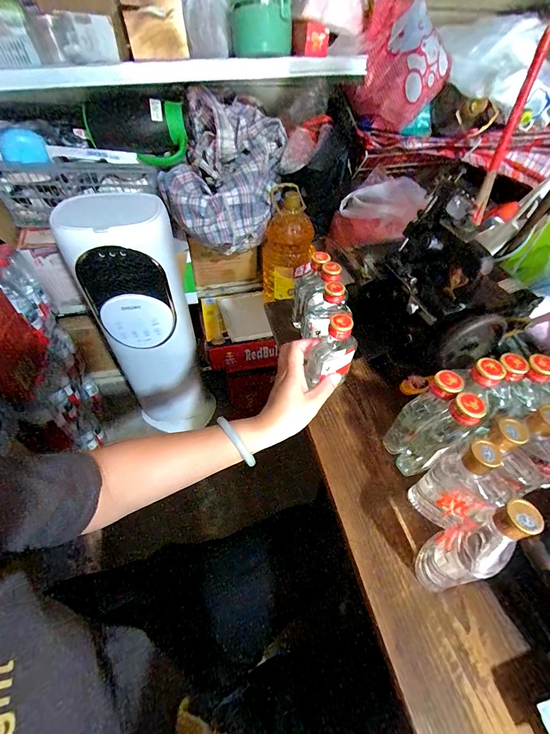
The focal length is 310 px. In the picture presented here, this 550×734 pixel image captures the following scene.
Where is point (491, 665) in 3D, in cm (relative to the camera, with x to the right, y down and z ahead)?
(18.9, 26.0, 27.4)

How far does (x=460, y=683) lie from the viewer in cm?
26.7

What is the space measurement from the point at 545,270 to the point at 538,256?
0.038m

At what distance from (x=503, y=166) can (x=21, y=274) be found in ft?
4.834

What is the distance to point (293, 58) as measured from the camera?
75.1cm

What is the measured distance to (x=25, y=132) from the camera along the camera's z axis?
2.477ft

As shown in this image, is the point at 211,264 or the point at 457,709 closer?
the point at 457,709

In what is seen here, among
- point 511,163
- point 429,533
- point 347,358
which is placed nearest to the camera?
point 429,533

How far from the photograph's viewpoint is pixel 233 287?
3.881 ft

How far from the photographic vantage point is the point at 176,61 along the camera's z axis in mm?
725

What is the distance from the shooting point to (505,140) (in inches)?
30.98

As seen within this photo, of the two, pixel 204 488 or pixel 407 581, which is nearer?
pixel 407 581

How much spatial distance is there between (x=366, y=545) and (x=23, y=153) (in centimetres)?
113.7

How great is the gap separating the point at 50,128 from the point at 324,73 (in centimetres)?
73.1

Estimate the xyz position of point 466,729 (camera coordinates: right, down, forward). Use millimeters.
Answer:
(152, 287, 249)

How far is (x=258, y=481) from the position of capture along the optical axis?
0.632 metres

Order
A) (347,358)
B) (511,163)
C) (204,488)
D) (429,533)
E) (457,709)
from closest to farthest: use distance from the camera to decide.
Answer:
(457,709) → (429,533) → (347,358) → (204,488) → (511,163)

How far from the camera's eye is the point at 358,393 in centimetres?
45.8

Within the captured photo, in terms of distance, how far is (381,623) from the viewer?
0.963 ft

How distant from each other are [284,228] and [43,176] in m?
0.670

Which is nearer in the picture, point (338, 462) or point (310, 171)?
point (338, 462)

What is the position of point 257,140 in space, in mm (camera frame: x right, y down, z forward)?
(-49, -620, 860)

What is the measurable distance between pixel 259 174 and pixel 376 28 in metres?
0.430
